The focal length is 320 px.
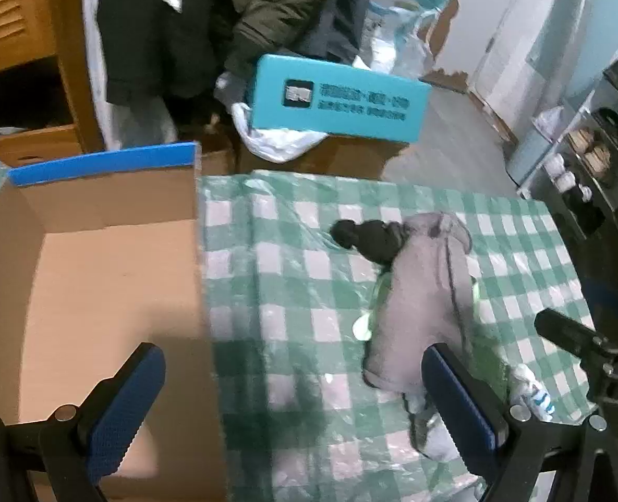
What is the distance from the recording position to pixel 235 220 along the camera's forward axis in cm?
35.5

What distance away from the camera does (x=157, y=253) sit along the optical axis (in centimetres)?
32.4

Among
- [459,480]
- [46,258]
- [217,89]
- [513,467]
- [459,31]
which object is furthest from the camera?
[459,31]

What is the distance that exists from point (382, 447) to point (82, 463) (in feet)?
0.939

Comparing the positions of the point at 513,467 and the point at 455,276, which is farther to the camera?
the point at 455,276

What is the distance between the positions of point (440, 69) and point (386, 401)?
74.49 inches

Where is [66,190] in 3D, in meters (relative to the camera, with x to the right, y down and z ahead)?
(-0.255, -0.066, 0.262)

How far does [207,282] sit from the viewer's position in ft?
1.039

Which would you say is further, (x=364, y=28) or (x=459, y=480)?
(x=364, y=28)

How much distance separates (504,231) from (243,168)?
55.3 centimetres

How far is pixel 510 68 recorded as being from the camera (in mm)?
1320

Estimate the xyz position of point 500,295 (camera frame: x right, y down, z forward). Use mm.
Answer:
(284, 65, 408)

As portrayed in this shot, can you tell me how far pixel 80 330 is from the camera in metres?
0.259

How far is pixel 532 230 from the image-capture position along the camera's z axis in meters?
0.480

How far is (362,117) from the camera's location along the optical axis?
567 millimetres

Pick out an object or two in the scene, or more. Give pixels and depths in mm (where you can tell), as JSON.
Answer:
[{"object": "open cardboard box", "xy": [95, 319], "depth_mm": 270}, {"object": "shoe rack", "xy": [616, 125]}, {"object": "grey cloth", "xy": [424, 297], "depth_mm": 307}]

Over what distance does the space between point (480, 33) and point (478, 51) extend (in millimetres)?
129

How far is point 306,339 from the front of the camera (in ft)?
0.998
